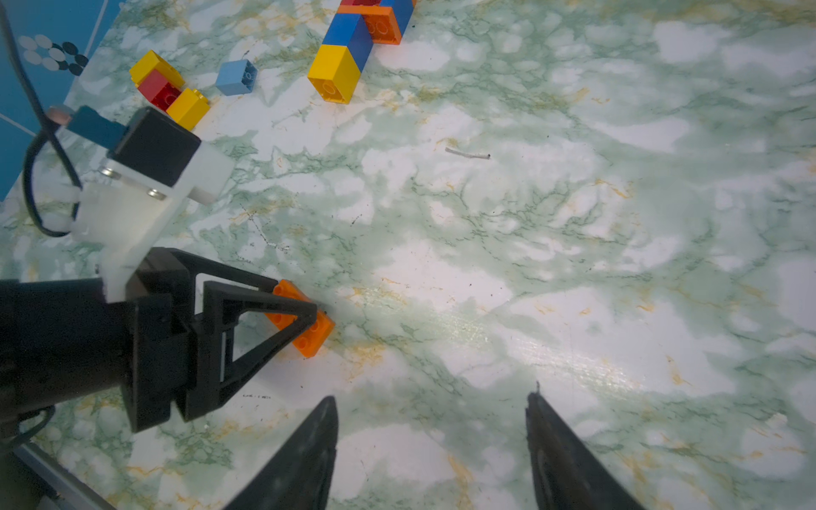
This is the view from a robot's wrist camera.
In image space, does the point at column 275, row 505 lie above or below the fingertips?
Below

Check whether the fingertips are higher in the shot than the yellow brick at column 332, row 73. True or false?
False

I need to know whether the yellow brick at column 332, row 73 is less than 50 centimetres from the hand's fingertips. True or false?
True

